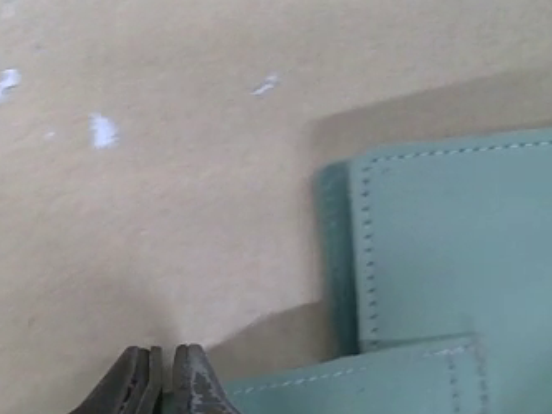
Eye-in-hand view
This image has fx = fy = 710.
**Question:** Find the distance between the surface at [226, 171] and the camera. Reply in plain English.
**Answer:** The depth is 157 mm.

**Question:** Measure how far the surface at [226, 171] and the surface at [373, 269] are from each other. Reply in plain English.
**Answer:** Around 38 mm.

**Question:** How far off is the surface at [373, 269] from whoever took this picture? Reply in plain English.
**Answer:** Maybe 152 mm.

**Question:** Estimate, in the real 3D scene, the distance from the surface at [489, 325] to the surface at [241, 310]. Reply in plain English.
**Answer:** Roughly 54 mm.

